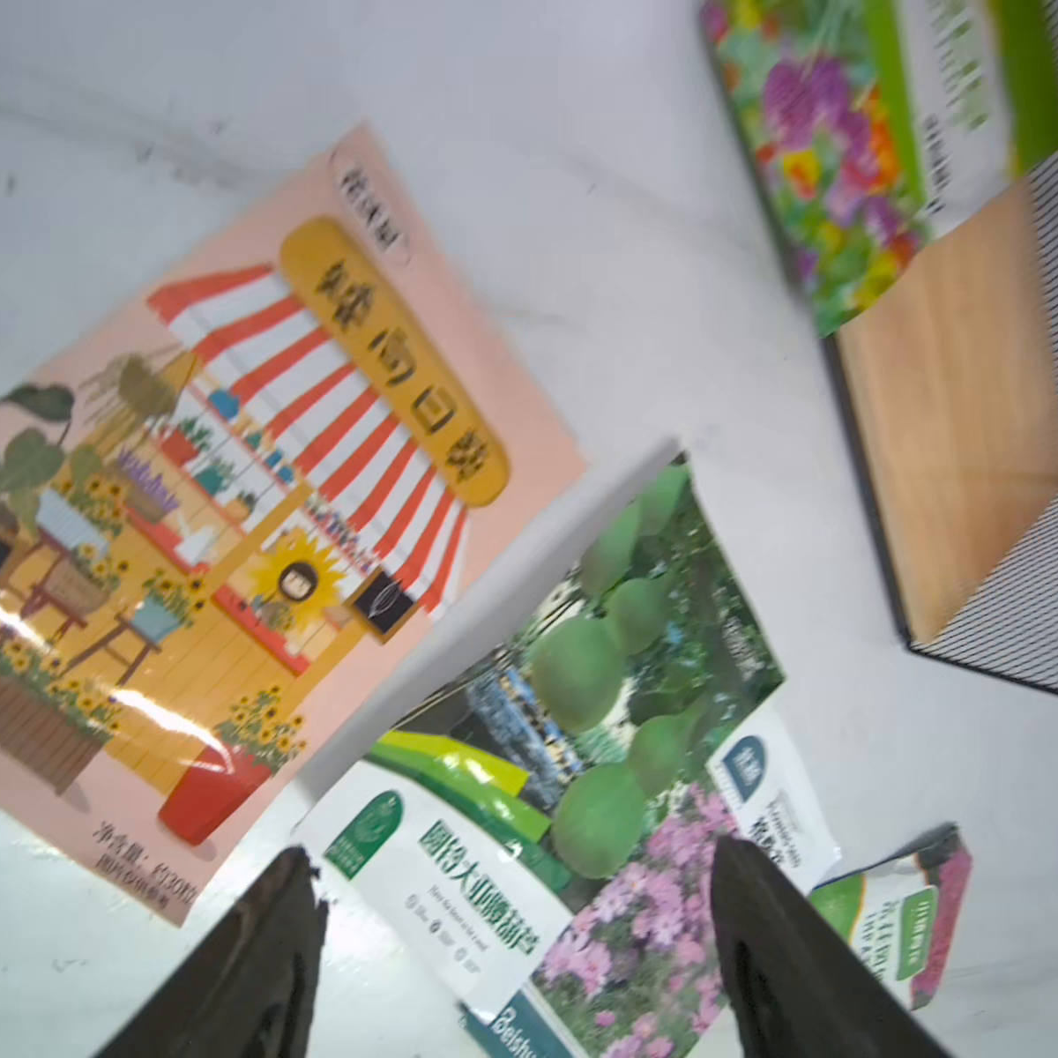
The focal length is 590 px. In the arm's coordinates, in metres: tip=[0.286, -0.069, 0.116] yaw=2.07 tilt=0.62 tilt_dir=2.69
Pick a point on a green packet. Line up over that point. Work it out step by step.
Green packet: pixel (899, 112)
Going straight down, the gripper lands at: (328, 676)
Error right in the picture ≈ 0.203 m
Error up in the picture ≈ 0.175 m
Picture right, in the arm's axes = (cos(yaw), sin(yaw)) = (cos(2.07), sin(2.07)) = (-0.479, 0.878)
Picture up, in the arm's axes = (-sin(yaw), cos(yaw)) = (-0.878, -0.479)
Move = error right × picture right + error up × picture up = 0.203 × (-0.479, 0.878) + 0.175 × (-0.878, -0.479) = (-0.251, 0.094) m
New position = tip + move = (0.286, -0.069) + (-0.251, 0.094) = (0.035, 0.025) m
Length of the move = √((-0.251)² + 0.094²) = 0.268 m
Lined up to begin with (within 0.02 m)? 0.268 ≥ 0.02, so no
